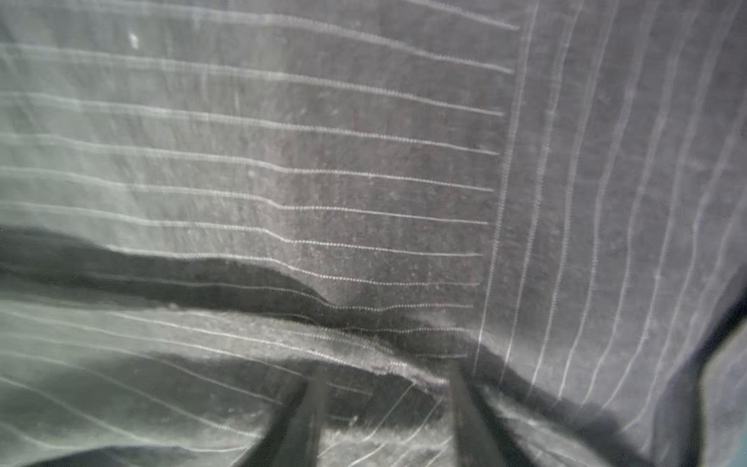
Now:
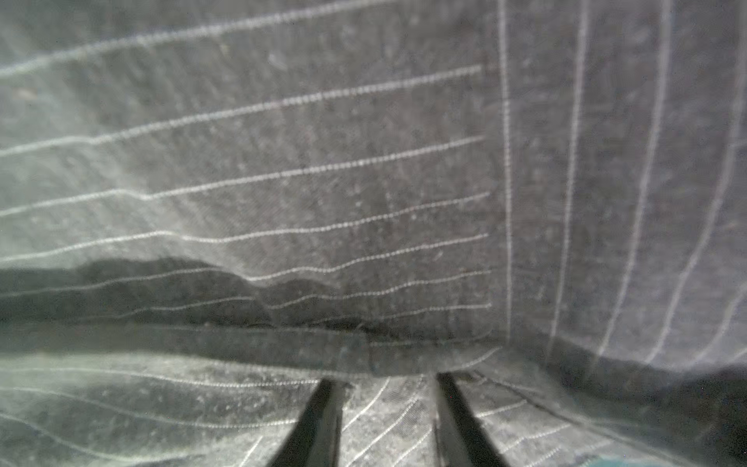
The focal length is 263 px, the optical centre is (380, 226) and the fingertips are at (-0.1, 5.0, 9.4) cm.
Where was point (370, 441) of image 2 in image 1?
[348, 463]
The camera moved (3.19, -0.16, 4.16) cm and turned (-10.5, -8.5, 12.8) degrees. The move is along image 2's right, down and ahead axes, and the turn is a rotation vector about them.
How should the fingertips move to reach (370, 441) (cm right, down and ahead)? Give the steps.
Match in image 1: (348, 463)
Lens distortion: small
Corrected for the turn = (348, 463) rotated by (10.5, 8.5, -12.8) degrees = (430, 386)
Disparity in x = 430 - 370 = 60 px
Pixels from centre = 430 - 380 = 50 px
Depth = (focal length * move right - pixels from centre * move ahead) / disparity = (263 * 3.19 - 50 * 4.16) / 60 = (838.97 - 208) / 60 = 630.97 / 60 = 10.5 cm
Right of the camera ~ -0.4 cm
Down from the camera ~ 8.1 cm
From the fingertips = (right, down, depth) - fingertips = (-0.4, 8.1, 10.5) - (-0.1, 5.0, 9.4) = (-0.3, 3.1, 1.1) cm
Would closing now pinch that exact spot? no
